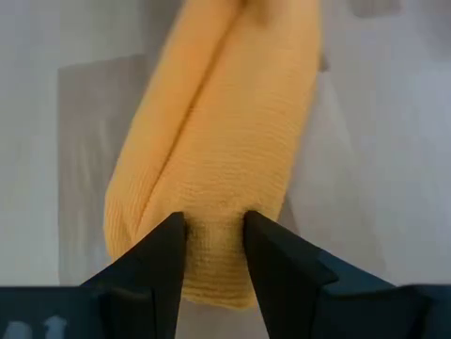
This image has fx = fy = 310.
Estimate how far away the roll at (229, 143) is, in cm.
12.7
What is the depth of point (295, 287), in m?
0.066
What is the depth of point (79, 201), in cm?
14.0
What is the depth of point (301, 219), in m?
0.129
